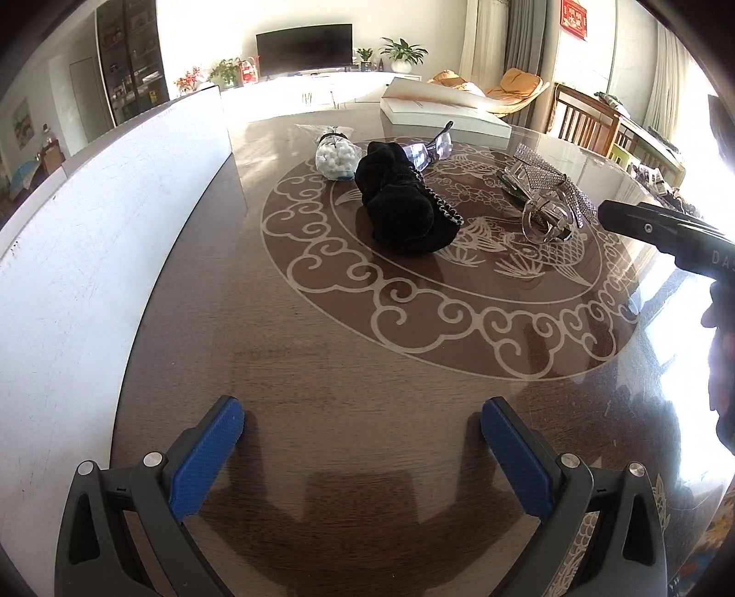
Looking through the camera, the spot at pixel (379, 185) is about one hundred eighty-five millimetres away.
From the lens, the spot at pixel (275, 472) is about one hundred millimetres away.
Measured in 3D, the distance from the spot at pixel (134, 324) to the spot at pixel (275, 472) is one hundred twenty-nine millimetres.
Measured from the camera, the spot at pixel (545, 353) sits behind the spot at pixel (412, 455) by twenty-seven millimetres.
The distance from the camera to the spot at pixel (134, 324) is one hundred thirty-seven millimetres.
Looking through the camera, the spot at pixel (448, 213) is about one hundred fifty-five millimetres away.
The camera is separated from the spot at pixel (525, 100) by one thousand four hundred twenty millimetres.
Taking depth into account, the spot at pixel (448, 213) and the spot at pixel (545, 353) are ninety-eight millimetres apart.
